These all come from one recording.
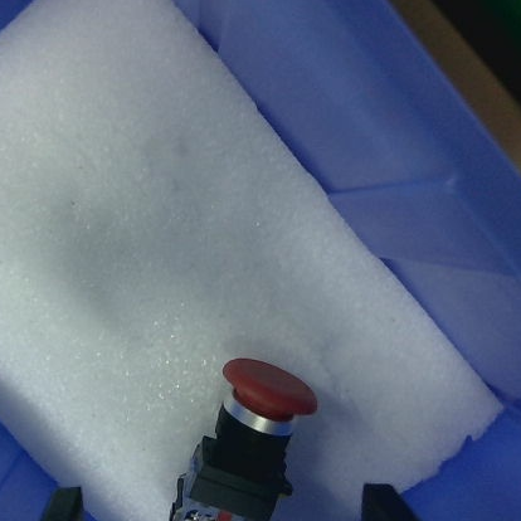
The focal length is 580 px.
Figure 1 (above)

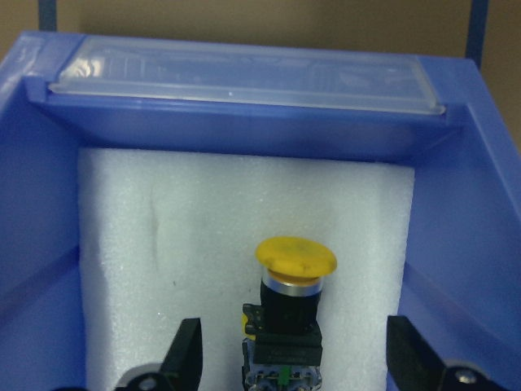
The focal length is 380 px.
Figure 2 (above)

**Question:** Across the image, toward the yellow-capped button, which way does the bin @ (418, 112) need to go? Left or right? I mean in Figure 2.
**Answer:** Left.

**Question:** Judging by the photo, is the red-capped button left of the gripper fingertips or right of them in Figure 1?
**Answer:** Right.

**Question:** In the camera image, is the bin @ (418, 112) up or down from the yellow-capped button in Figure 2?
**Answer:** Up.

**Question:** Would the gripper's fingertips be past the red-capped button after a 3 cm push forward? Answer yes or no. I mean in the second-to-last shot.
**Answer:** No.

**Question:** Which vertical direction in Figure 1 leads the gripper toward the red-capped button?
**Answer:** Up.

